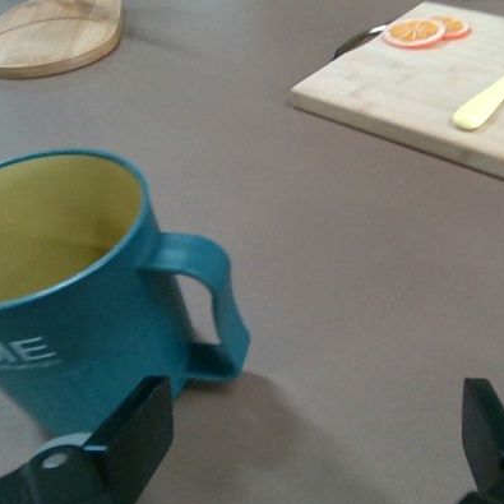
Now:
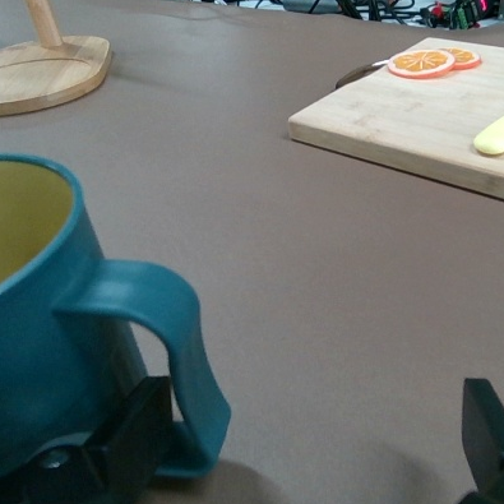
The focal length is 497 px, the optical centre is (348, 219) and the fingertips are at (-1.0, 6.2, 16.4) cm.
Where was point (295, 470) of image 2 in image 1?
[299, 379]
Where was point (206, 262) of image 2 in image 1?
[223, 219]
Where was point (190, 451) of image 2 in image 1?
[222, 363]
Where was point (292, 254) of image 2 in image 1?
[295, 214]
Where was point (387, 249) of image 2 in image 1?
[373, 212]
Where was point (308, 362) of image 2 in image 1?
[308, 302]
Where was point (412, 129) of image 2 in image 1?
[401, 102]
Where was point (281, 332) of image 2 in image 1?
[286, 278]
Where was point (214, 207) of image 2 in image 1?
[228, 171]
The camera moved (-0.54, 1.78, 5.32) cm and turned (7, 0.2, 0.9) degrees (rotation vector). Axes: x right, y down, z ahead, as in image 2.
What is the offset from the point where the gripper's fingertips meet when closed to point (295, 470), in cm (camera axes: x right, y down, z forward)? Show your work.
Same point in image 1: (299, 379)
Lens distortion: small
Without the rotation = (299, 379) rotated by (-7, -0.2, -0.9) degrees = (298, 450)
Parallax in y = 450 - 470 = -20 px
Pixels from centre = 450 - 219 = 231 px
Depth = (focal length * move down - pixels from centre * move ahead) / parallax = (497 * 1.78 - 231 * 5.32) / (-20) = (884.66 - 1228.92) / (-20) = -344.26 / (-20) = 17.2 cm
Right of the camera = (x - centre x) * depth / focal length = (295 - 348) * 17.2 / 497 = -1.8 cm
Down from the camera = (y - centre y) * depth / focal length = (470 - 219) * 17.2 / 497 = 8.7 cm
From the fingertips = (right, down, depth) - fingertips = (-1.8, 8.7, 17.2) - (-1.0, 6.2, 16.4) = (-0.8, 2.5, 0.8) cm
Between the fingers? no
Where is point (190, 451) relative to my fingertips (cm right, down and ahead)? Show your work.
Same point in image 1: (222, 363)
Lens distortion: small
Without the rotation = (222, 363) rotated by (-7, -0.2, -0.9) degrees = (217, 434)
Parallax in x = 217 - 190 = 27 px
Pixels from centre = 217 - 348 = -131 px
Depth = (focal length * move right - pixels from centre * move ahead) / parallax = (497 * (-0.54) - (-131) * 5.32) / 27 = (-268.38 - (-696.92)) / 27 = 428.54 / 27 = 15.9 cm
Right of the camera = (x - centre x) * depth / focal length = (190 - 348) * 15.9 / 497 = -5.1 cm
Down from the camera = (y - centre y) * depth / focal length = (451 - 219) * 15.9 / 497 = 7.4 cm
From the fingertips = (right, down, depth) - fingertips = (-5.1, 7.4, 15.9) - (-1.0, 6.2, 16.4) = (-4.1, 1.2, -0.5) cm
Between the fingers? maybe
